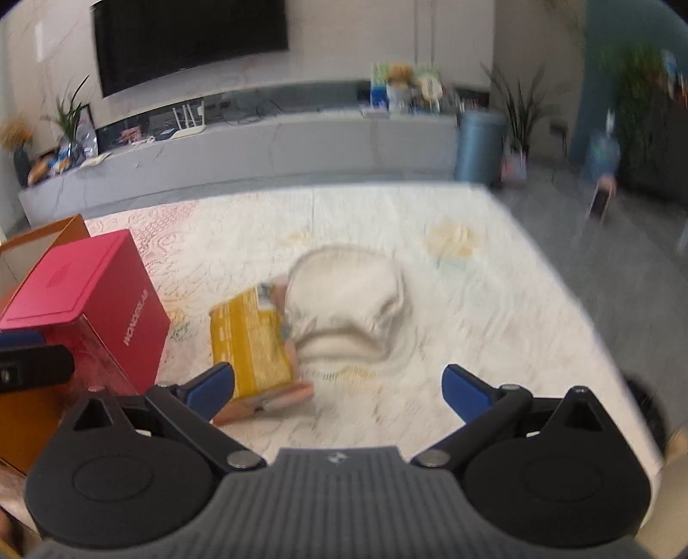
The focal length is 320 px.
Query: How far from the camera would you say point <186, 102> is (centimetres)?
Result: The camera is 149.4 cm from point <186, 102>.
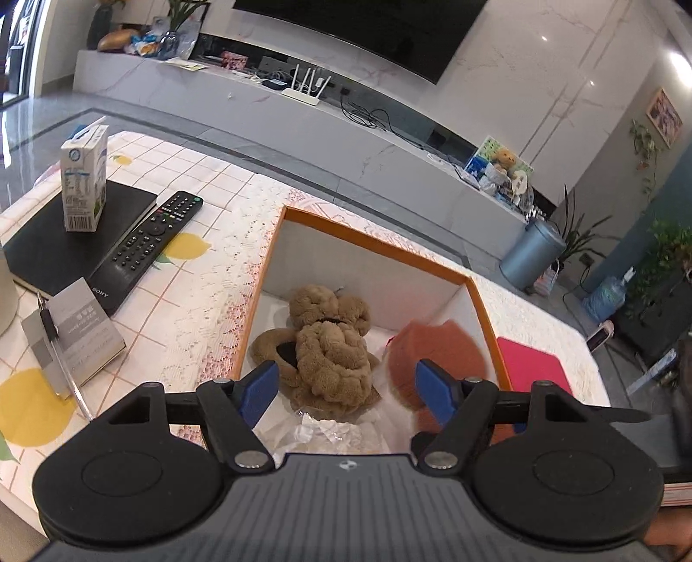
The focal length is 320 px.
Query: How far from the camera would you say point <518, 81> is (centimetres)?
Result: The camera is 134.7 cm from point <518, 81>.
